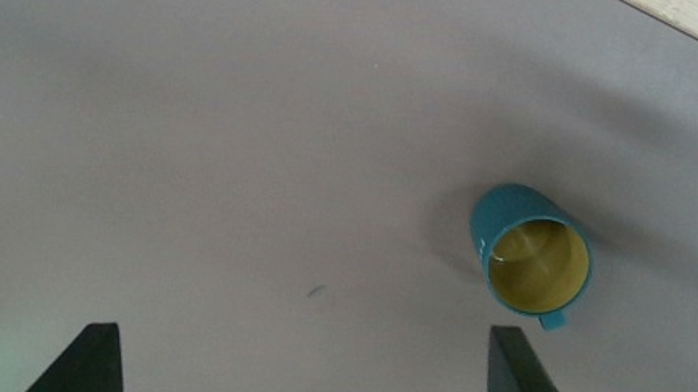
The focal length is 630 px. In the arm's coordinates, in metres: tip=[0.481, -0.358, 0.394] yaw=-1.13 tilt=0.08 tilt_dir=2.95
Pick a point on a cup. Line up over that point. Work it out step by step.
Cup: at (531, 257)
Spot straight below the gripper: (353, 125)
Gap right in the picture ≈ 0.152 m
Gap up in the picture ≈ -0.111 m
Picture right, in the arm's axes = (cos(yaw), sin(yaw)) = (cos(-1.13), sin(-1.13)) = (0.427, -0.904)
Picture up, in the arm's axes = (-sin(yaw), cos(yaw)) = (0.904, 0.427)
Move = gap right × picture right + gap up × picture up = 0.152 × (0.427, -0.904) + (-0.111) × (0.904, 0.427) = (-0.035, -0.185) m
Goal = tip + move = (0.481, -0.358) + (-0.035, -0.185) = (0.446, -0.543) m
Distance to move = √((-0.035)² + (-0.185)²) = 0.188 m
Lined up before the move (within 0.02 m)? 0.188 ≥ 0.02, so no
